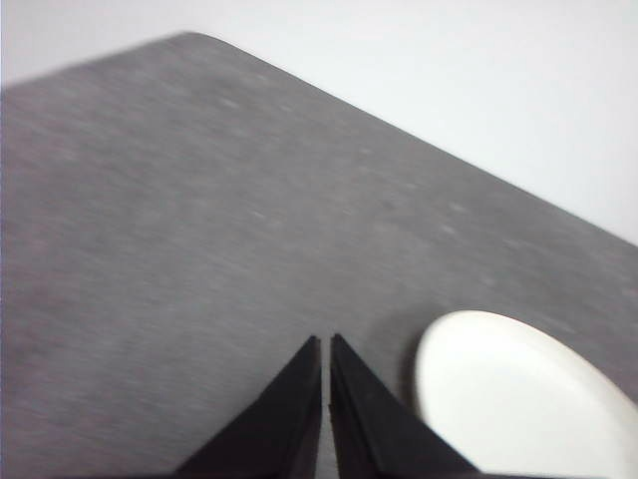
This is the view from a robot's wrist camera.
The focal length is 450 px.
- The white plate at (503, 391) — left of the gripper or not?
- no
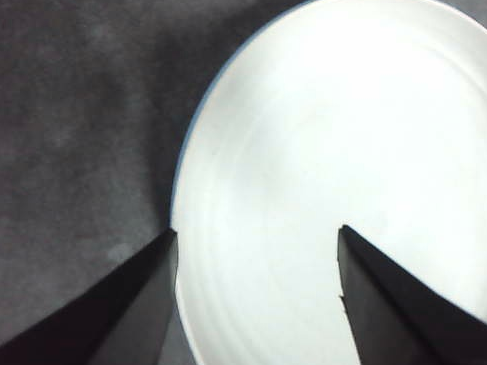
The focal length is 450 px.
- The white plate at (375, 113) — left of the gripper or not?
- no
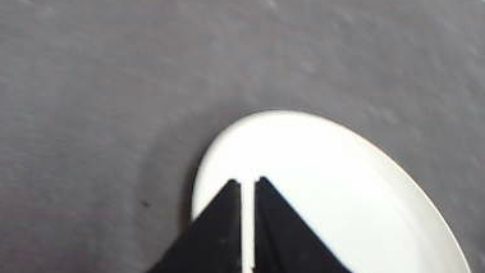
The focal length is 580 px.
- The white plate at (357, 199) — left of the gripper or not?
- no
